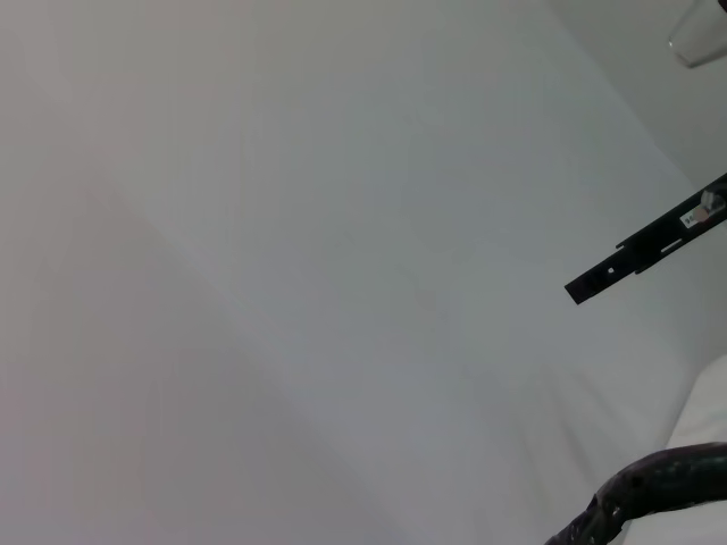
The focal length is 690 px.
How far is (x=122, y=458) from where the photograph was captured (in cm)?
35.6

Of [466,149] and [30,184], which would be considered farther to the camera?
[466,149]

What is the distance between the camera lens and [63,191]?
15.64 inches

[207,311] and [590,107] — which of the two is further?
[590,107]

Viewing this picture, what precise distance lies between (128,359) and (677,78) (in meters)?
0.472

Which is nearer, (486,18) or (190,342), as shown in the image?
(190,342)

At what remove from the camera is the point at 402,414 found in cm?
45.0

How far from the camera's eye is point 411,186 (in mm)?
499

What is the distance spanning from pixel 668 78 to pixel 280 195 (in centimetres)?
34.2

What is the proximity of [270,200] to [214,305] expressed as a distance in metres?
0.083

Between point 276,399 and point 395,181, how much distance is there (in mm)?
180

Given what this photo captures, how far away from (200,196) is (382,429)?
186 millimetres

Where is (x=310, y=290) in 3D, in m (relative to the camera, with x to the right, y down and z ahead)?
(-0.029, 0.010, 0.449)

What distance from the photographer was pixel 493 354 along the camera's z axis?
49.0 centimetres

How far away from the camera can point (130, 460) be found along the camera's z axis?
35.7cm

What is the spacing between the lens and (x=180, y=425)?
0.378 m

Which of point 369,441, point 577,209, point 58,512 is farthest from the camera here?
point 577,209

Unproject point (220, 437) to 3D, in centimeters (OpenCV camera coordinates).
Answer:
(-7.5, 9.1, 38.7)

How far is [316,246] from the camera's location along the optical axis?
458 millimetres

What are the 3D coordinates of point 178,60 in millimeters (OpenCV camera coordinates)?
(-115, -140, 452)

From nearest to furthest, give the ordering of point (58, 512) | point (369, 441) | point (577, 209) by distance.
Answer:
point (58, 512)
point (369, 441)
point (577, 209)

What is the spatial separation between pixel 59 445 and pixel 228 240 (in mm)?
154

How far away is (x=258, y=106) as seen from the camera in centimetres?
46.6
